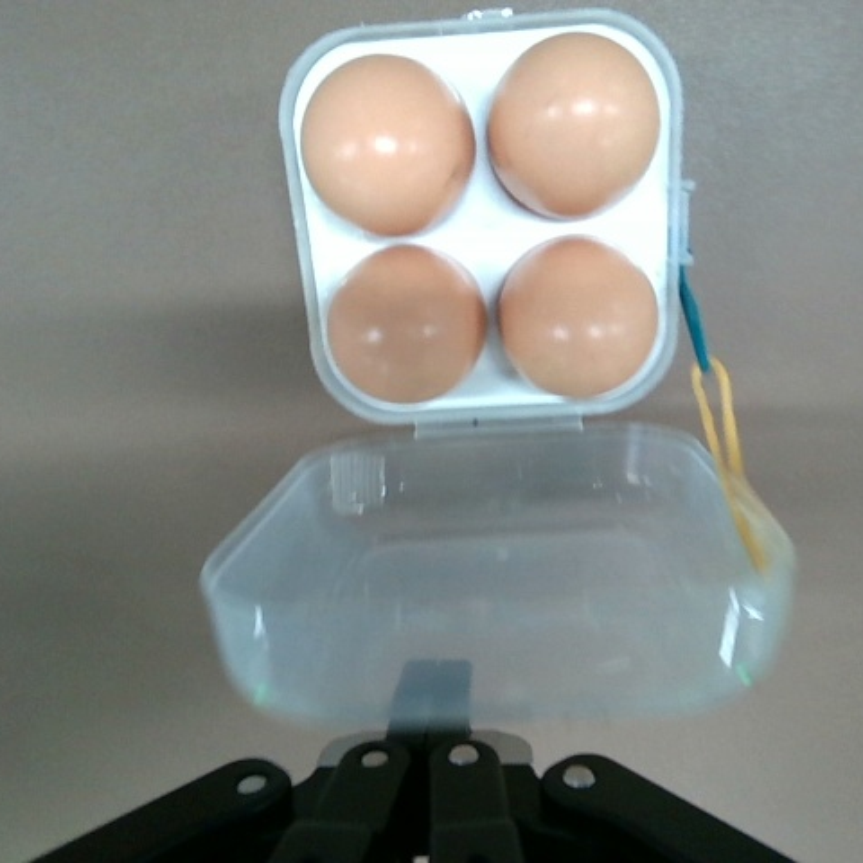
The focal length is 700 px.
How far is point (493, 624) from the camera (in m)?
0.130
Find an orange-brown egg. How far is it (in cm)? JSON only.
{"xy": [578, 313], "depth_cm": 17.2}
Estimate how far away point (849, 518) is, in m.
0.247
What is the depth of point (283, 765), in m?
0.289
